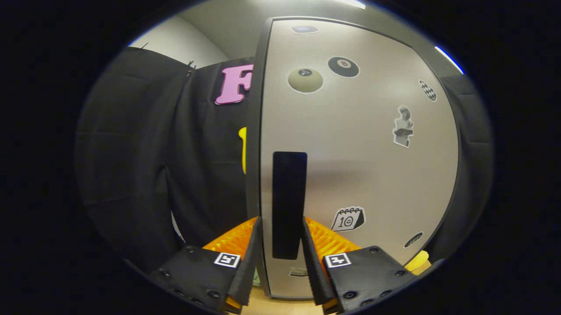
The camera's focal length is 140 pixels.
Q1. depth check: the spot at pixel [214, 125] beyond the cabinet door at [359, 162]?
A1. yep

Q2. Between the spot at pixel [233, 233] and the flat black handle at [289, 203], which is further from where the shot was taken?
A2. flat black handle at [289, 203]

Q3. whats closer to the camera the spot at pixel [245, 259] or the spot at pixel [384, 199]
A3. spot at pixel [245, 259]

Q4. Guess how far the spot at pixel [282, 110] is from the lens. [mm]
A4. 141

